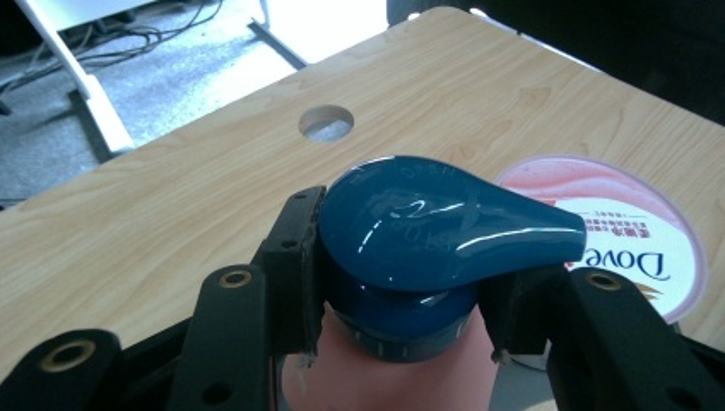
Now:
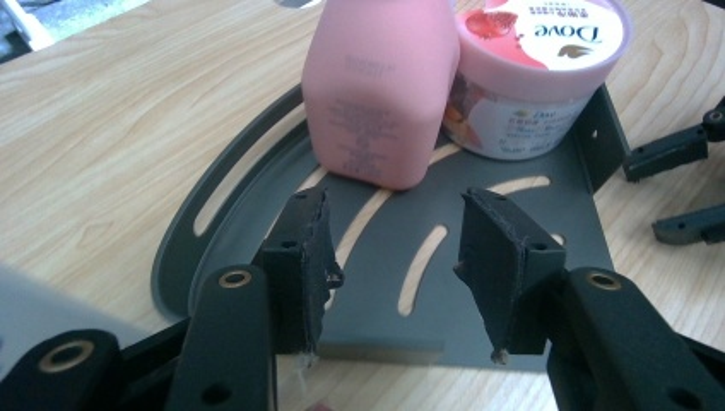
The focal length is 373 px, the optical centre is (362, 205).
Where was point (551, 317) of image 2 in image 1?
on the gripper
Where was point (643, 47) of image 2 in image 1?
[706, 208]
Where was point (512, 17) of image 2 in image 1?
hidden
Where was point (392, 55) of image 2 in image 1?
hidden
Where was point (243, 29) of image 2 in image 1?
[266, 167]
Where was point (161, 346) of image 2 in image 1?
on the gripper
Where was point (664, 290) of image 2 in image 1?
out of view
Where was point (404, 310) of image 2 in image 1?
out of view
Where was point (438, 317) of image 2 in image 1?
out of view
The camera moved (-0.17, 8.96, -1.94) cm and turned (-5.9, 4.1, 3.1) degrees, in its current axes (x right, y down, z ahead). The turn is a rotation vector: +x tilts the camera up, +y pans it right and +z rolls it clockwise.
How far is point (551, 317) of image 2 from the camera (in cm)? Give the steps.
Match in image 1: it moves with the camera, so can't triangulate
Depth by eye ~ 7.6 cm
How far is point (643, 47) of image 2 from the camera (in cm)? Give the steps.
Match in image 1: (706, 208)
Lens distortion: small
Without the rotation = (706, 208) rotated by (5.9, -4.1, -3.1) degrees = (660, 153)
Shift in y = 153 - 47 = 106 px
Pixels from centre = 153 - 205 = -52 px
Depth = (focal length * move down - pixels from centre * move ahead) / shift = (373 * 8.96 - (-52) * (-1.94)) / 106 = (3342.08 - 100.88) / 106 = 3241.2 / 106 = 30.6 cm
